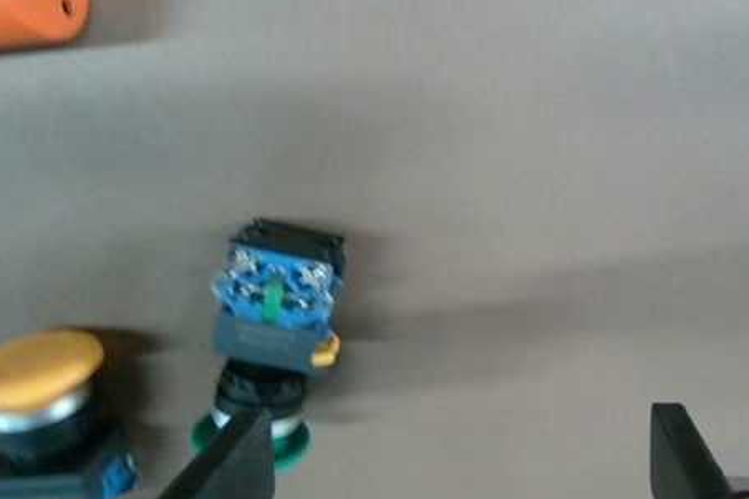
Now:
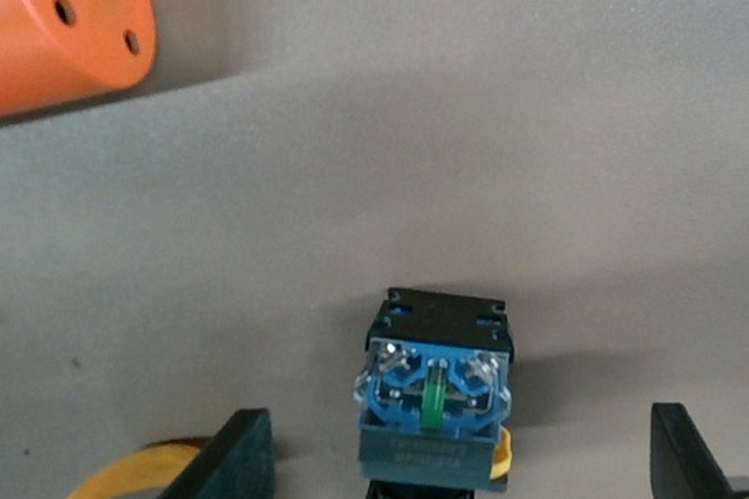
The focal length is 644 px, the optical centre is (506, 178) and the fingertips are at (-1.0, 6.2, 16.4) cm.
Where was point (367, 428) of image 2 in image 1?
[220, 314]
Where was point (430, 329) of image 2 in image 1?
[275, 243]
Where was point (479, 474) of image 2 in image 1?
[304, 359]
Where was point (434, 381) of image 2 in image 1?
[274, 282]
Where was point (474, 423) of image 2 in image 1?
[304, 319]
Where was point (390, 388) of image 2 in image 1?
[240, 286]
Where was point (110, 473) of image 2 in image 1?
[13, 344]
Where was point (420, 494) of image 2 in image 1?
[259, 372]
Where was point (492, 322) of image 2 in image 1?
[329, 247]
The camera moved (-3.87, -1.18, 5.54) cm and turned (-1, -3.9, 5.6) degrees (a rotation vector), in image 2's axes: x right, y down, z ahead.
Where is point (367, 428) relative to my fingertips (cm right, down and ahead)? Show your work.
Match in image 1: (220, 314)
Lens distortion: small
Corrected for the turn = (220, 314) rotated by (1, 3.9, -5.6) degrees = (285, 323)
Disparity in y = 323 − 428 = -105 px
Pixels from centre = 323 − 178 = 145 px
Depth = (focal length × move down − pixels from centre × move ahead) ÷ disparity = (644 × (-1.18) − 145 × 5.54) ÷ (-105) = (-759.92 − 803.3) ÷ (-105) = -1563.22 ÷ (-105) = 14.9 cm
Right of the camera = (x − centre x) × depth ÷ focal length = (367 − 506) × 14.9 ÷ 644 = -3.2 cm
Down from the camera = (y − centre y) × depth ÷ focal length = (428 − 178) × 14.9 ÷ 644 = 5.8 cm
Offset = (right, down, depth) − fingertips = (-3.2, 5.8, 14.9) − (-1.0, 6.2, 16.4) = (-2.2, -0.4, -1.5) cm
Between the fingers? maybe
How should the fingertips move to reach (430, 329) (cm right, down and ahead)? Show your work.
Match in image 1: (275, 243)
Lens distortion: small
Corrected for the turn = (275, 243) rotated by (1, 3.9, -5.6) degrees = (330, 250)
Disparity in x = 330 − 430 = -100 px
Pixels from centre = 330 − 506 = -176 px
Depth = (focal length × move right − pixels from centre × move ahead) ÷ disparity = (644 × (-3.87) − (-176) × 5.54) ÷ (-100) = (-2492.28 − (-975.04)) ÷ (-100) = -1517.24 ÷ (-100) = 15.2 cm
Right of the camera = (x − centre x) × depth ÷ focal length = (430 − 506) × 15.2 ÷ 644 = -1.8 cm
Down from the camera = (y − centre y) × depth ÷ focal length = (329 − 178) × 15.2 ÷ 644 = 3.6 cm
Offset = (right, down, depth) − fingertips = (-1.8, 3.6, 15.2) − (-1.0, 6.2, 16.4) = (-0.8, -2.6, -1.2) cm
Between the fingers? no
